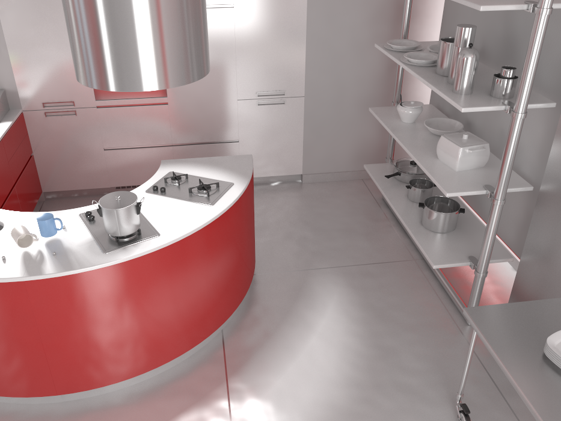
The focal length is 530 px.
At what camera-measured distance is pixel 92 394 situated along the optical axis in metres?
2.94

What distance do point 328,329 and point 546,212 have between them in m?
1.46

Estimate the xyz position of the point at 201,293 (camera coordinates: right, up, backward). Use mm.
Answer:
(-448, -470, -3029)

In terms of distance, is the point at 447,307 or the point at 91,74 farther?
the point at 447,307

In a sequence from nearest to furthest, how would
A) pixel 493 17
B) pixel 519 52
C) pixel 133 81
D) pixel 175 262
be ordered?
pixel 133 81, pixel 175 262, pixel 519 52, pixel 493 17

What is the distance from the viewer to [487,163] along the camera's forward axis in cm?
342

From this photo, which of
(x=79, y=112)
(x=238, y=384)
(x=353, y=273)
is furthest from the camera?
(x=79, y=112)

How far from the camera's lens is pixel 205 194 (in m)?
3.10

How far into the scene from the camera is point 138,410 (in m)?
2.87

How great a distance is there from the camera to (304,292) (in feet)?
12.3

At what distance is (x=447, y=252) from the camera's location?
3.45 meters

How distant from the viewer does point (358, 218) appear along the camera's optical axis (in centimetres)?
461

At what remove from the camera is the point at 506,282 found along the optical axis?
3.86 metres

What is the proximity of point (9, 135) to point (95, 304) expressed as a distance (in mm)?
2137

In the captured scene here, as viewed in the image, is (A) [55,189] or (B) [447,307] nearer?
(B) [447,307]

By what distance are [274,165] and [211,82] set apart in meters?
0.99

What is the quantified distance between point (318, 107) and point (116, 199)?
2612mm

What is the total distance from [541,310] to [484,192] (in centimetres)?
80

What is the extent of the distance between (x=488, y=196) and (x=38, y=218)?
2455mm

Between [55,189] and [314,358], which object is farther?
[55,189]

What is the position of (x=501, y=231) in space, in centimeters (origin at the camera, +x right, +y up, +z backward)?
(148, -14, -361)

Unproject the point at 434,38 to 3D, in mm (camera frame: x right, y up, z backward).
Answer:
(1344, 1505, -4668)

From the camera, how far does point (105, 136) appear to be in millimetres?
4633
